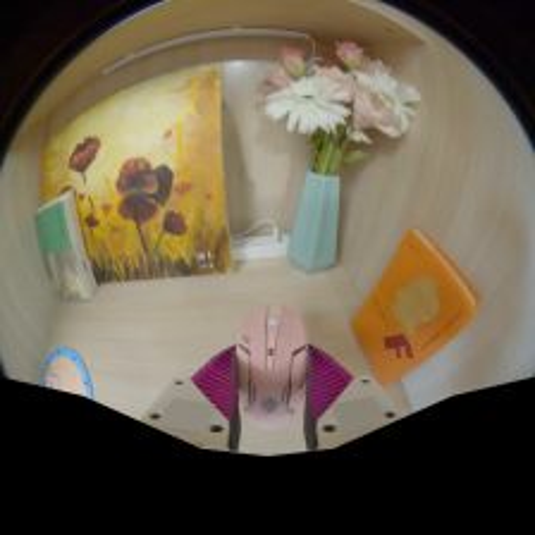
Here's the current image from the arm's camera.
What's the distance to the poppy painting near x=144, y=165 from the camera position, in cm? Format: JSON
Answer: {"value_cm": 27.5}
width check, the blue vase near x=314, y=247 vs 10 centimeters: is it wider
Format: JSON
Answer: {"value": false}
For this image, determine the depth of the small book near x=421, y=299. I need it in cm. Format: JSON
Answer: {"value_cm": 18.5}
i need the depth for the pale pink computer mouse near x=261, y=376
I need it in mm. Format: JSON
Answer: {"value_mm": 126}
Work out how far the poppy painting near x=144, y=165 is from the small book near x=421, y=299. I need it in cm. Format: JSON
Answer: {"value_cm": 44.1}
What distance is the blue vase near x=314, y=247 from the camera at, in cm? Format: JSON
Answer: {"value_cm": 34.9}
